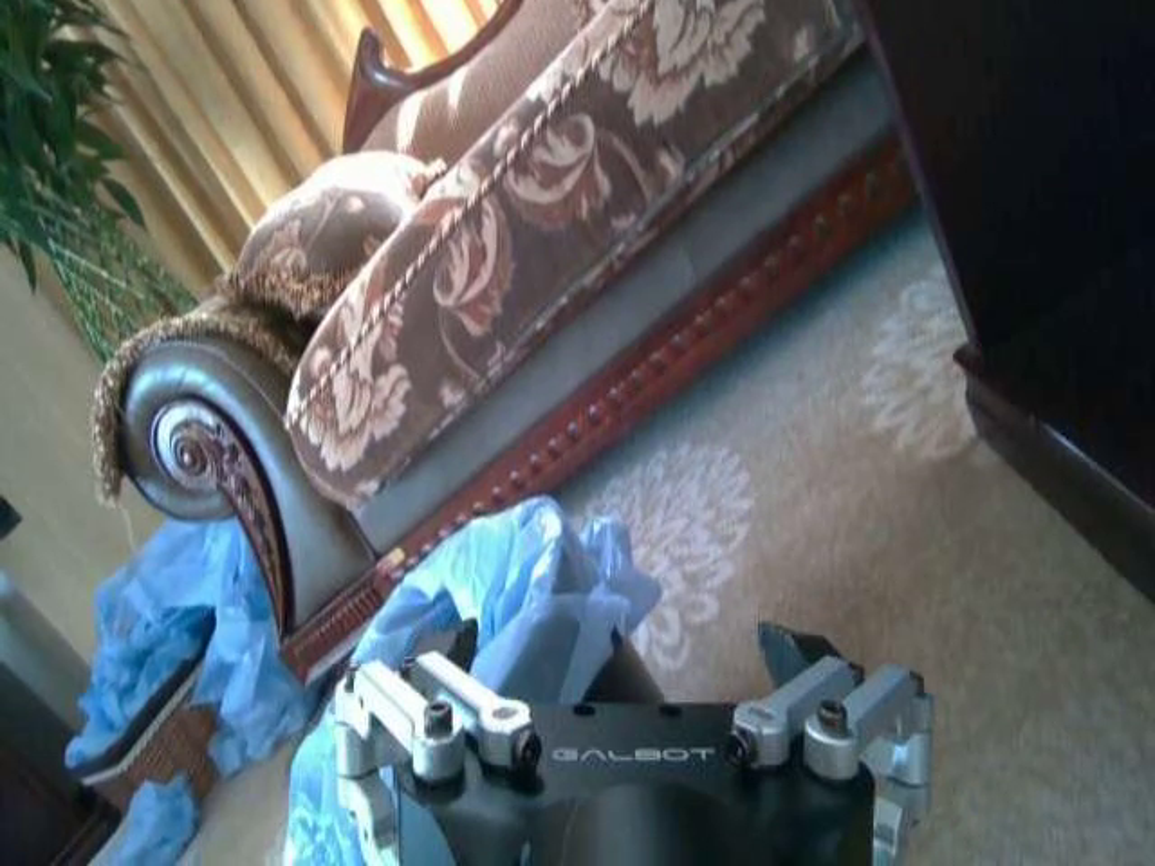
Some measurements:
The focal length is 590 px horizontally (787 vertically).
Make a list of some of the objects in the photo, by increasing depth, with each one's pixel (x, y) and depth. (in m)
- dark wooden cabinet: [1027, 127]; 0.477 m
- brown floral sofa: [618, 195]; 0.773 m
- brown floral pillow: [307, 246]; 1.005 m
- blue plastic bag: [260, 704]; 1.227 m
- brown wicker basket: [175, 742]; 1.370 m
- blue plastic bag: [154, 616]; 1.416 m
- green leafy plant: [62, 199]; 1.693 m
- yellow curtain: [221, 109]; 2.335 m

